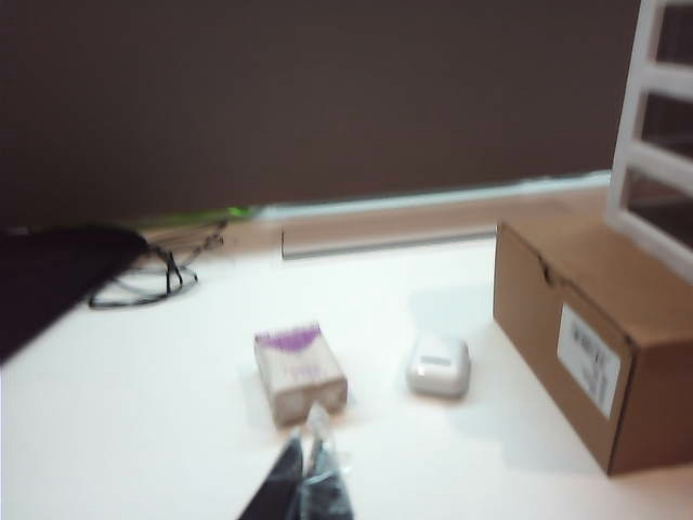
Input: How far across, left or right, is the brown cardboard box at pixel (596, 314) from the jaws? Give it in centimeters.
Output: right by 14.6 cm
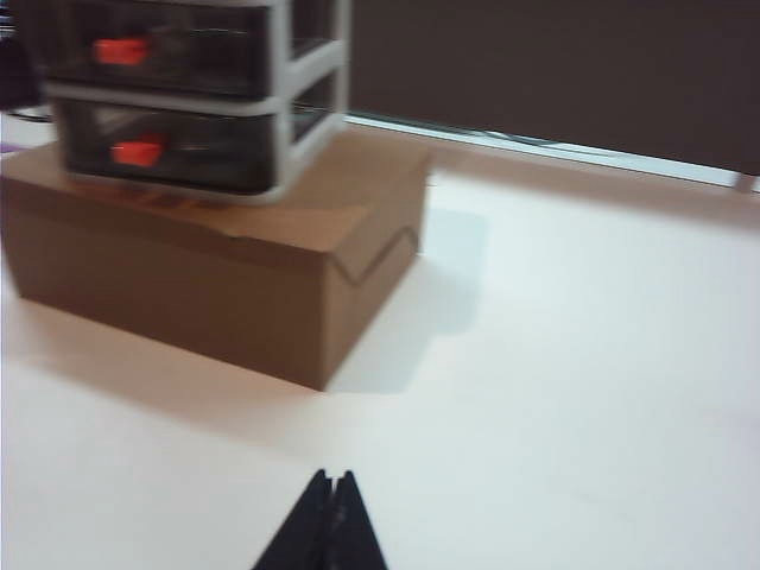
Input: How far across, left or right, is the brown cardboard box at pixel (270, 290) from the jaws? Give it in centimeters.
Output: left by 5.6 cm
